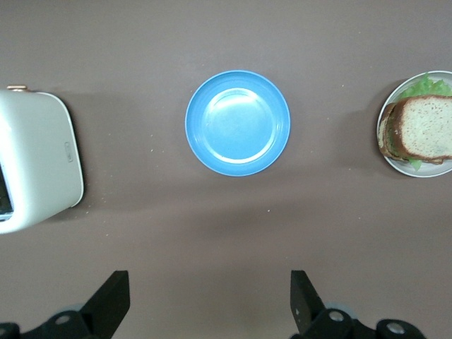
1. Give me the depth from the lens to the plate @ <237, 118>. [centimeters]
~53 cm
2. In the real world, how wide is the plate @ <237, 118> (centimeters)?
~20 cm
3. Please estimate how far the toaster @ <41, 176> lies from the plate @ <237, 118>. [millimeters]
~351 mm
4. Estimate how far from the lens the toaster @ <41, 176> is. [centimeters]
~44 cm
